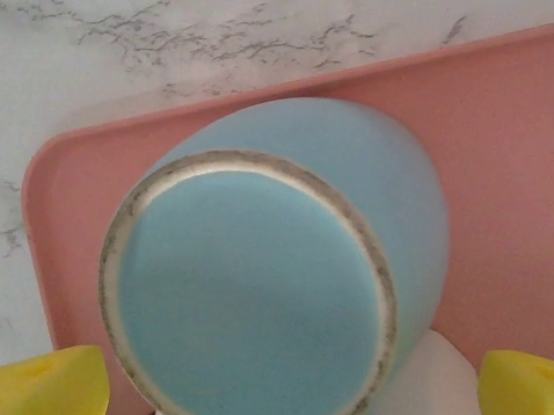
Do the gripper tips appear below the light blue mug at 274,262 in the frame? Yes.
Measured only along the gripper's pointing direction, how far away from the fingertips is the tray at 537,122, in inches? Around 3.3 inches to go.
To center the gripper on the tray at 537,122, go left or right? Right, judging by the image.
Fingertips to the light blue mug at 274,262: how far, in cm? Distance is 2.9 centimeters.
